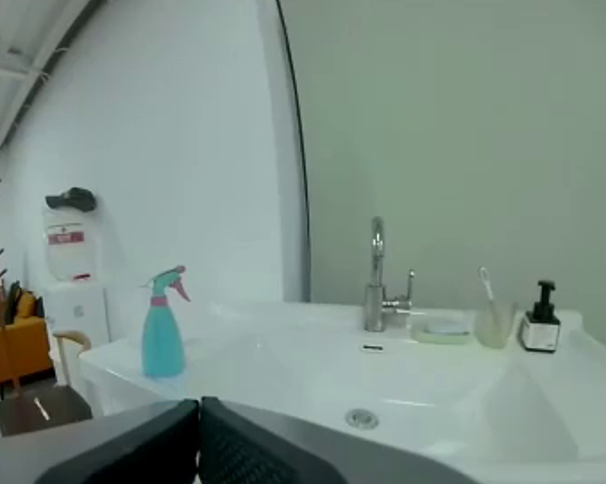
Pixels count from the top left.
Input: What's the depth to pixel (13, 52)?
[A] 249.3 centimetres [B] 116.2 centimetres
Output: B
Input: Relative to the camera, is pixel (25, 124) farther off than pixel (383, 133)?
[A] Yes [B] No
Output: A
Input: How far from the camera would you say pixel (222, 333) is?
[A] 103.7 centimetres [B] 64.2 centimetres
Output: B
Input: What's the camera depth reading for pixel (261, 317)?
[A] 164.1 centimetres [B] 74.7 centimetres
Output: B
